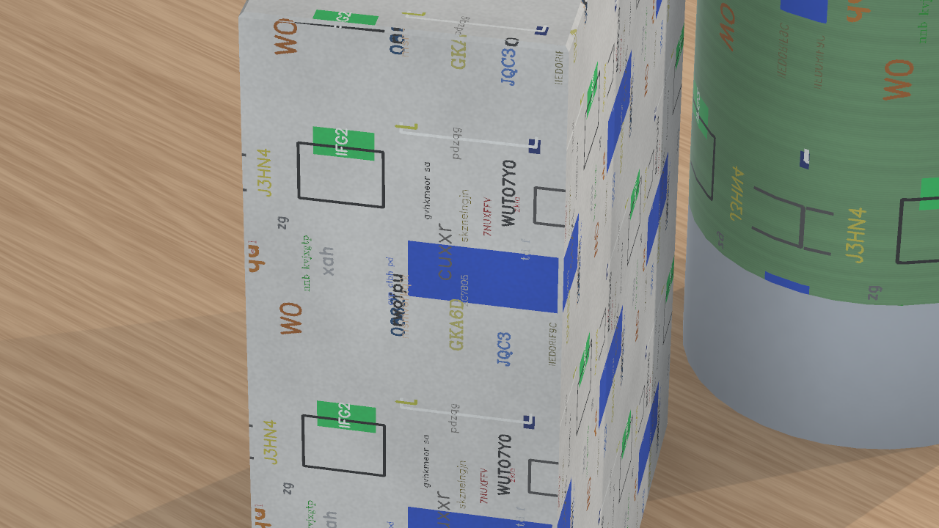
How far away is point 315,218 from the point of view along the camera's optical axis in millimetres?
756

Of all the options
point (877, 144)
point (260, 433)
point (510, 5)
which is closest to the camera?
point (510, 5)

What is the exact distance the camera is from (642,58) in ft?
2.728

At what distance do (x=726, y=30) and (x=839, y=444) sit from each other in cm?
10.4

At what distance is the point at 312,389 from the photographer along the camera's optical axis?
77.8 centimetres

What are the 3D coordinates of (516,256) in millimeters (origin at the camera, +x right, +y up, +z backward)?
(9, 1, -752)

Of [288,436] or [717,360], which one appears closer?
[288,436]

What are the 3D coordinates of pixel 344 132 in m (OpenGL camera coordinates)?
(-0.023, 0.024, -0.745)

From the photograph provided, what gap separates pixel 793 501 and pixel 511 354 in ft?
0.612

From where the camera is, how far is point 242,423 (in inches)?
37.72

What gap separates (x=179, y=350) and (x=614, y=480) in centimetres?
15.4

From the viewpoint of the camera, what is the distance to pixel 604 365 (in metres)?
0.827

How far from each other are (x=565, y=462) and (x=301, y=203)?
7.6 centimetres

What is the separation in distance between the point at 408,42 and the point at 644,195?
0.462ft

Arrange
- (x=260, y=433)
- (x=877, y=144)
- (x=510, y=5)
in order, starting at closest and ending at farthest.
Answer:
(x=510, y=5), (x=260, y=433), (x=877, y=144)

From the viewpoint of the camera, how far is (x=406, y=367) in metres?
0.770

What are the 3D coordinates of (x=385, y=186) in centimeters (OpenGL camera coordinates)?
(-1.5, 1.4, -74.9)

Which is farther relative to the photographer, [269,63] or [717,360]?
[717,360]

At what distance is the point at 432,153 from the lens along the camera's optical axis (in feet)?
2.439

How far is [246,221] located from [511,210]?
0.050 meters

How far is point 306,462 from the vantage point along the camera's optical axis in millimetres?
787

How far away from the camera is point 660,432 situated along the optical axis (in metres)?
0.945
